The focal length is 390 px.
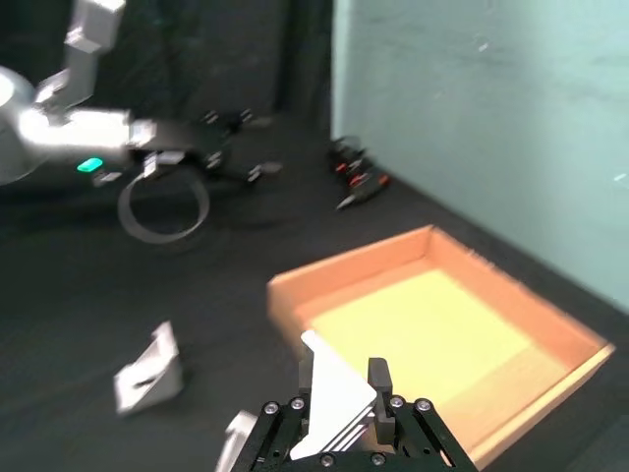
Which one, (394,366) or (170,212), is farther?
(170,212)

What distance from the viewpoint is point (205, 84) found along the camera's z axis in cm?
88.8

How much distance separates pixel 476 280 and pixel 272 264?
0.700 feet

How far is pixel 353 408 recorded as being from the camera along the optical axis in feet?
0.431

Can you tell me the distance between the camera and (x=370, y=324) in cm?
35.8

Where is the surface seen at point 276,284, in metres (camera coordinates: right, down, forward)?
(-0.033, 0.042, 0.341)

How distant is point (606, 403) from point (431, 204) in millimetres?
317

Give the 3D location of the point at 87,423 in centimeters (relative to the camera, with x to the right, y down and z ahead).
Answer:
(-15.5, 12.9, 26.4)

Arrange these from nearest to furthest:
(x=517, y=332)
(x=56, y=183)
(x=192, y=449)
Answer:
(x=192, y=449) → (x=517, y=332) → (x=56, y=183)

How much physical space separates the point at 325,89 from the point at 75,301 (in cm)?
90.4

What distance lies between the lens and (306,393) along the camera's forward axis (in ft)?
0.461

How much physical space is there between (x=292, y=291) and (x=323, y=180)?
0.281m

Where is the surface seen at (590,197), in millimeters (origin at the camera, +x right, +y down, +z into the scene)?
(462, -66, 641)

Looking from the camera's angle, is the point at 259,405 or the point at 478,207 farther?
the point at 478,207

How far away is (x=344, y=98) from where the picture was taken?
1.132 meters

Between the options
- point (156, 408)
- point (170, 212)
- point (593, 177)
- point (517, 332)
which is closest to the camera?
point (156, 408)

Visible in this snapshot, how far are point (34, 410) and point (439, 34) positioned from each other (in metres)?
0.897

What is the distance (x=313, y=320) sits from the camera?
357mm

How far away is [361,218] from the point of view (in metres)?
0.515

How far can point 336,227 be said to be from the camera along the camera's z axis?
492 millimetres

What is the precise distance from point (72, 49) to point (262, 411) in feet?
0.990

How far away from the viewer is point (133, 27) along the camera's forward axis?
0.758 meters

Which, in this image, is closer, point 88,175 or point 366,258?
point 366,258
